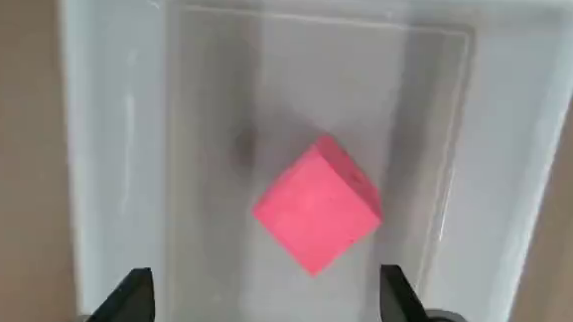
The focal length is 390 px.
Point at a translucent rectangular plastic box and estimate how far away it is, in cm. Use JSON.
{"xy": [209, 68], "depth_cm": 28.1}
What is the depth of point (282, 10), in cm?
26.5
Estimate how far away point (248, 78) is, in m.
0.28
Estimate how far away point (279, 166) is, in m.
0.29
